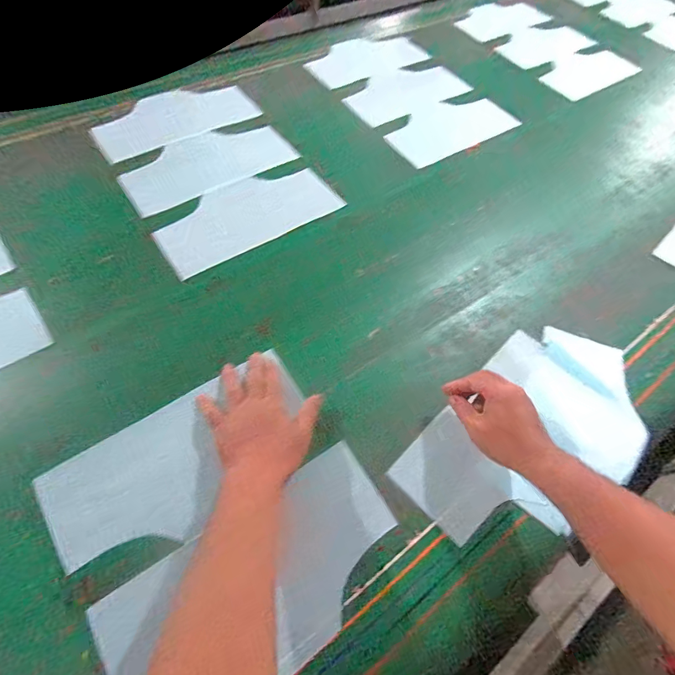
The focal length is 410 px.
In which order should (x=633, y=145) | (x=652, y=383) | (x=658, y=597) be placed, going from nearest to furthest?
(x=658, y=597)
(x=652, y=383)
(x=633, y=145)

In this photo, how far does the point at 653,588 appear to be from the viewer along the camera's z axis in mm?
360

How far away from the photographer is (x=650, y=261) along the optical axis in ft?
2.56

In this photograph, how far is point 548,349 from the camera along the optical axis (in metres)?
0.63

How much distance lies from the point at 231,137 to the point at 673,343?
91.7 centimetres

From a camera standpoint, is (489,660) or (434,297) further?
(434,297)

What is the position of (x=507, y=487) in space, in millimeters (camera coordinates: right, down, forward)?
(222, 196, 532)

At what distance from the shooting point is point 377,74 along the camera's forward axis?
39.78 inches

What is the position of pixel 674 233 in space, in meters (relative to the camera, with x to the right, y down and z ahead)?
(0.672, -0.207, 0.809)

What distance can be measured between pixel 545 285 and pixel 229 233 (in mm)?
571

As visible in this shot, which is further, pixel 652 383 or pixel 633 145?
pixel 633 145

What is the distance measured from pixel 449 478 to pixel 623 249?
588 millimetres

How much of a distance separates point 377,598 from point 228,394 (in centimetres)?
30.7

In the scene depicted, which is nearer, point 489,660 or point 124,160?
point 489,660

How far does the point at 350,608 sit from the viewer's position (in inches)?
17.80

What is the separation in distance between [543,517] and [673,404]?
0.30 meters

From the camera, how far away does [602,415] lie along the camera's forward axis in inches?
23.29

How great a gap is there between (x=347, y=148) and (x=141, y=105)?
0.43m

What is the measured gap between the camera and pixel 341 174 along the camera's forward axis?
0.81m

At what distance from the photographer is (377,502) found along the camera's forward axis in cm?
51.0

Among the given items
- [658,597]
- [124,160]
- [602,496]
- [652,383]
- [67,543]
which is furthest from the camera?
[124,160]

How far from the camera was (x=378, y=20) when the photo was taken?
1.35 metres

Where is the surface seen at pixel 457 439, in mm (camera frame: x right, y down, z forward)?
(165, 140, 557)
